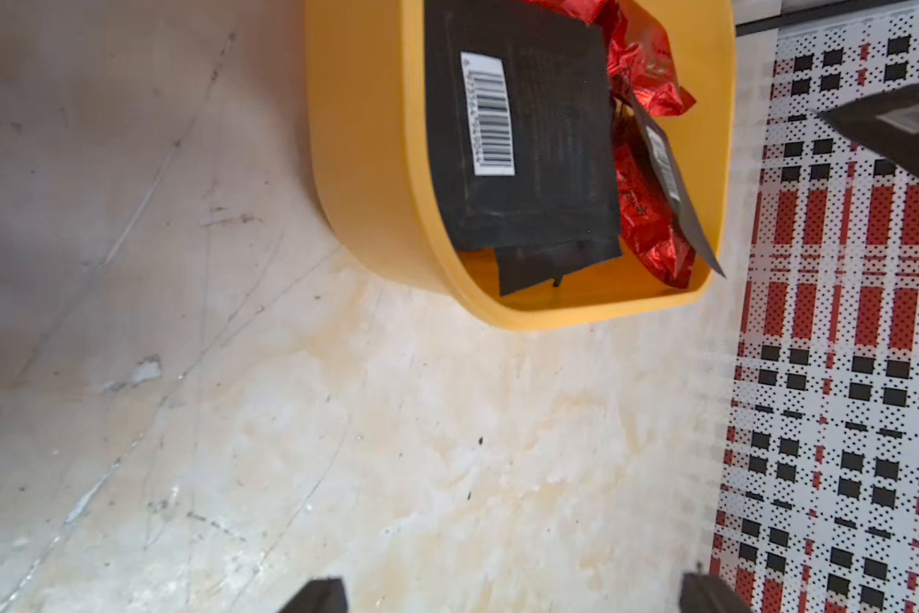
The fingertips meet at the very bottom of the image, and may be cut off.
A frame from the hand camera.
From the hand camera's perspective, the black barcode-labelled sachet at (486, 88) is offset from the gripper centerline by 79 mm up.
